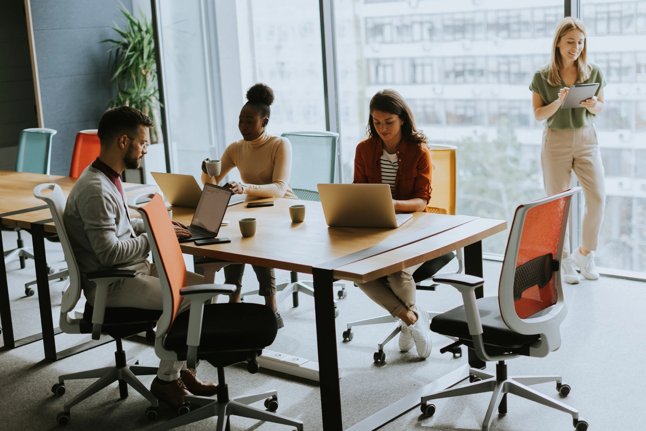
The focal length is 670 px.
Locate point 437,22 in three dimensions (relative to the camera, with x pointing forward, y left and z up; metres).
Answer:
(4.84, -0.83, 1.40)

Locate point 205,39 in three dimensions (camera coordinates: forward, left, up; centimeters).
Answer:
(624, 110, 164)

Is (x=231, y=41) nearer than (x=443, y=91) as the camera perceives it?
No

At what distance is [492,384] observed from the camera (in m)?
2.64

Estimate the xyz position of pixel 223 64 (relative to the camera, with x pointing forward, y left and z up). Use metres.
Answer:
(6.24, 0.93, 1.40)

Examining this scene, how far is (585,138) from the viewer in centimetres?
421

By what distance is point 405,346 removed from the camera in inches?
131

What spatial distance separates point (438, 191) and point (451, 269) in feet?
3.95

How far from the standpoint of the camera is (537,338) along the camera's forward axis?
2374mm

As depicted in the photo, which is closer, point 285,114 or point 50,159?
point 285,114

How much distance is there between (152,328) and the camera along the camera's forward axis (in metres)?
2.76

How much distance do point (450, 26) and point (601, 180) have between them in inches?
59.9

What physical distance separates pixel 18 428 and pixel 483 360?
1.96m

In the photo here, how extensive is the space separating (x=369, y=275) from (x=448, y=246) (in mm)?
458

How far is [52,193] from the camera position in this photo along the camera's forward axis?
278 centimetres

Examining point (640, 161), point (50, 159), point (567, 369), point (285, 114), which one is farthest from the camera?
point (50, 159)

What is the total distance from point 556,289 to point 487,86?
2.50 m

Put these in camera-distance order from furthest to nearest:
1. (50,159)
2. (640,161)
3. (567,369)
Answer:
(50,159)
(640,161)
(567,369)

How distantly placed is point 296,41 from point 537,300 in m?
3.78

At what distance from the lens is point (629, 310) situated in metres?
3.76

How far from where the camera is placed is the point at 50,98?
22.8 feet

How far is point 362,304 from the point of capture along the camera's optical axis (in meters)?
4.09

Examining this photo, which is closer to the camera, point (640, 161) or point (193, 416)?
point (193, 416)
